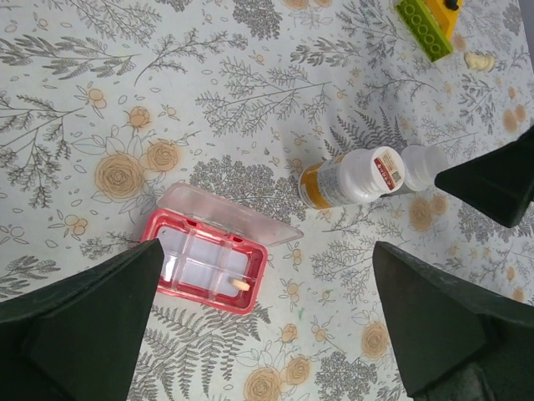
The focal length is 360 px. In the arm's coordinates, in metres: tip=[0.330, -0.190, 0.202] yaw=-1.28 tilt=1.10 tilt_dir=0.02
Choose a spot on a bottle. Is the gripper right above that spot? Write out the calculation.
Bottle: at (349, 180)
Spot straight below the gripper: (167, 254)
Error right in the image ≈ 0.135 m
Error up in the image ≈ 0.065 m
Image right, in the arm's axes = (cos(yaw), sin(yaw)) = (cos(-1.28), sin(-1.28)) = (0.287, -0.958)
Image up, in the arm's axes = (-sin(yaw), cos(yaw)) = (0.958, 0.287)
Move = error right · image right + error up · image up = 0.135 · (0.287, -0.958) + 0.065 · (0.958, 0.287) = (0.101, -0.111) m
New position = tip + move = (0.330, -0.190) + (0.101, -0.111) = (0.431, -0.301) m
Length of the move = √(0.101² + (-0.111)²) = 0.150 m
Lined up (within 0.02 m)? 0.150 ≥ 0.02, so no
